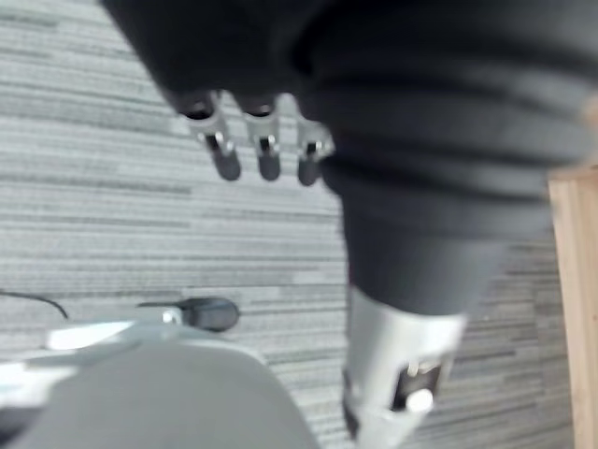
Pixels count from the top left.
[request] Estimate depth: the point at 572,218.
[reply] 846 millimetres.
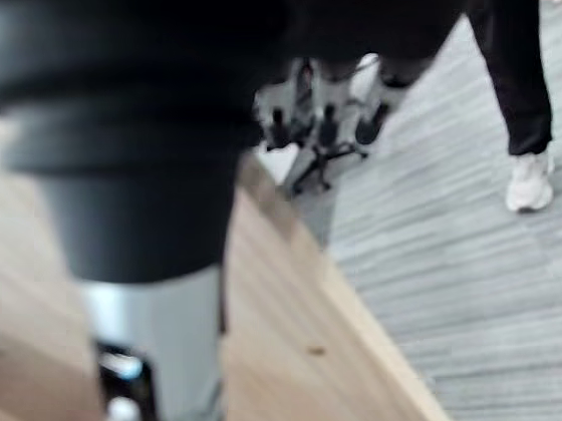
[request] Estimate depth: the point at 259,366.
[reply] 161 millimetres.
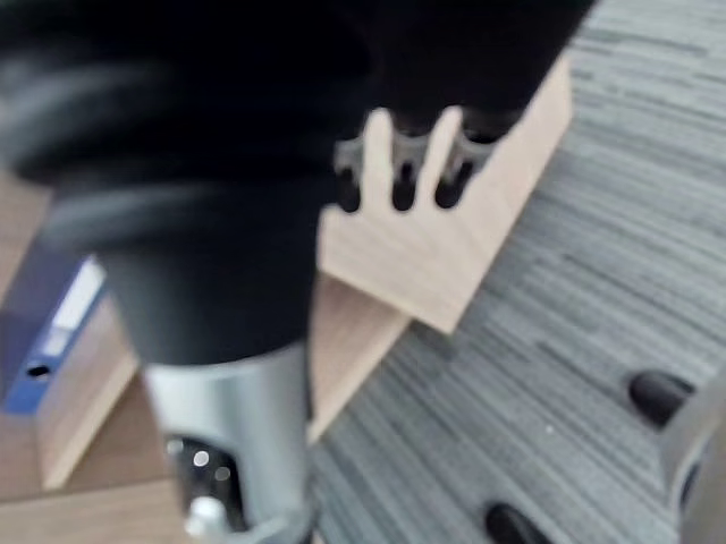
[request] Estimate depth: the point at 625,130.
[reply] 573 millimetres.
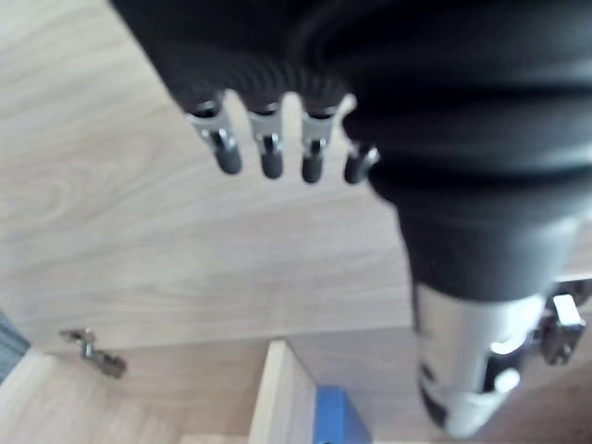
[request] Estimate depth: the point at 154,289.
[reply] 288 millimetres.
